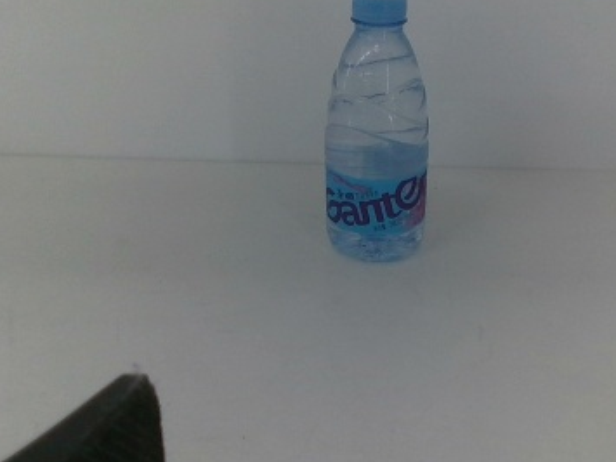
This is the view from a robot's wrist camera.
depth diff pixel column 134, row 158 - pixel column 583, row 7: 9.0cm
depth to pixel column 290, row 195: 60.6cm
pixel column 512, row 388 → pixel column 7, row 287 length: 30.3cm
camera depth of pixel column 68, row 122: 65.3cm
pixel column 26, row 278 depth: 49.6cm
closer one (pixel column 7, row 287, pixel column 512, row 388): Pixel column 512, row 388
measured distance pixel column 583, row 7 to pixel column 26, row 278: 43.3cm
